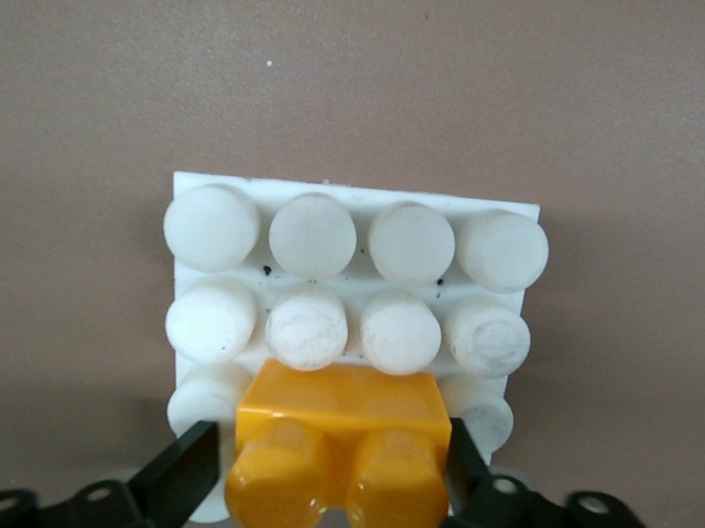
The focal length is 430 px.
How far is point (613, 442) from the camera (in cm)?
18.8
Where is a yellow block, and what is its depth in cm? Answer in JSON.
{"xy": [342, 447], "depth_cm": 12.6}
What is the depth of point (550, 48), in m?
0.15
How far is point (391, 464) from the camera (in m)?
0.11
